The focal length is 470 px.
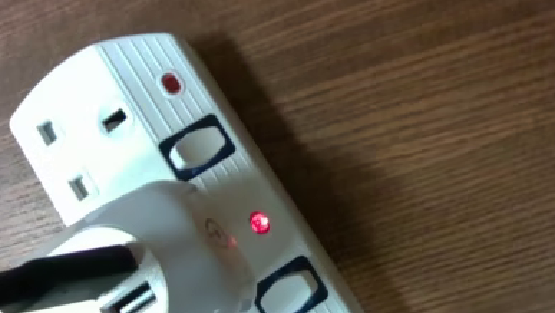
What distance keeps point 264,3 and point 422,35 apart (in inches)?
2.31

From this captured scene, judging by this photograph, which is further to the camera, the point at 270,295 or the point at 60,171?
the point at 60,171

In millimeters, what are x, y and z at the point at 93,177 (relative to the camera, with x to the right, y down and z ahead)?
(-60, 7, 161)

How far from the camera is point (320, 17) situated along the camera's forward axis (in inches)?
6.62

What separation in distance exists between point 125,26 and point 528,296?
0.18 metres

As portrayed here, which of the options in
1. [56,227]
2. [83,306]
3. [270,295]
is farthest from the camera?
[56,227]

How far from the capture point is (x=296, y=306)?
0.461 ft

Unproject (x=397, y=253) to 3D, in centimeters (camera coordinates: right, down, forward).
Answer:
(4.2, 3.3, 15.5)

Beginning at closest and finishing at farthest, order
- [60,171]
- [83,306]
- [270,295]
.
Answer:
[83,306], [270,295], [60,171]

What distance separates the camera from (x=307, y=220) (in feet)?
0.54

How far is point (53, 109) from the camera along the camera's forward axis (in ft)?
0.54

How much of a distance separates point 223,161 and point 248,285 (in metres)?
0.04

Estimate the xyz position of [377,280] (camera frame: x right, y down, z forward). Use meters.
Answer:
(0.035, 0.043, 0.156)

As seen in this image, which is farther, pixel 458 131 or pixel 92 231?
pixel 458 131

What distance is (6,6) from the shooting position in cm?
20.6

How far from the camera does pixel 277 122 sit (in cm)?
17.0

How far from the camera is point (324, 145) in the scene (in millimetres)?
165

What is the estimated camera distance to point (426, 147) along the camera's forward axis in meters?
0.15

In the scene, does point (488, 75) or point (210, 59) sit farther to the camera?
point (210, 59)

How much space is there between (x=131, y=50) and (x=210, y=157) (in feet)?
0.15

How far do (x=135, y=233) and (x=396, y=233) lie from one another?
0.279 ft

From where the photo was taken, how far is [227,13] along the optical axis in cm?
17.9
